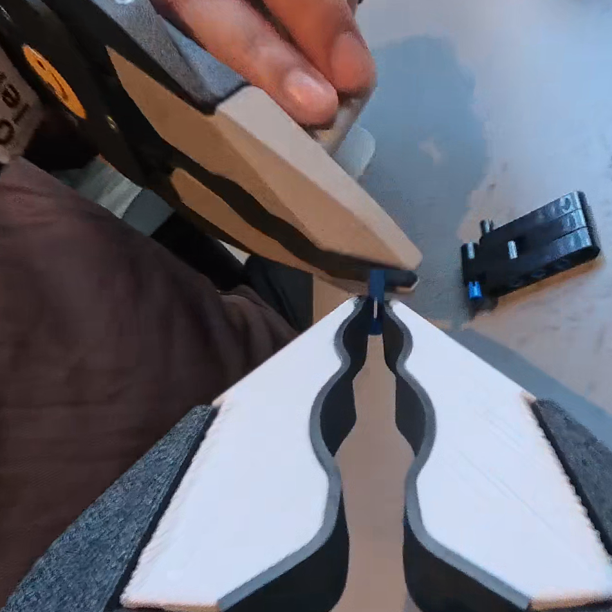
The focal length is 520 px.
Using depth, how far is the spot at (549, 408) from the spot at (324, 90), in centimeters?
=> 11.1 cm
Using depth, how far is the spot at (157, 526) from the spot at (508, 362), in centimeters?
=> 12.7 cm
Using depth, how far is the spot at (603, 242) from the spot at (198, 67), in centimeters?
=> 12.9 cm
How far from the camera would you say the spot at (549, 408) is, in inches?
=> 3.5 in
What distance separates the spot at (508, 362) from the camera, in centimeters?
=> 16.4 cm
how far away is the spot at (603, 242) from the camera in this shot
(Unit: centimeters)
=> 15.8 cm
